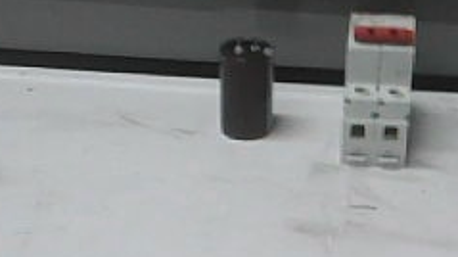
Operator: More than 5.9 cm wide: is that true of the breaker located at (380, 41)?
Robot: no
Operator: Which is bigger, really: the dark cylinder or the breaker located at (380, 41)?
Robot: the breaker
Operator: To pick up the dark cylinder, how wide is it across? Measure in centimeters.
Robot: 2.7 cm
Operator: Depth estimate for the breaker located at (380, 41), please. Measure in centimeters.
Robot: 48.6 cm
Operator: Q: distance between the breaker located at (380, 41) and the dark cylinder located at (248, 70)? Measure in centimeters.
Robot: 7.4 cm
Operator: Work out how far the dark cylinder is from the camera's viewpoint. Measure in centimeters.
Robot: 50.6 cm
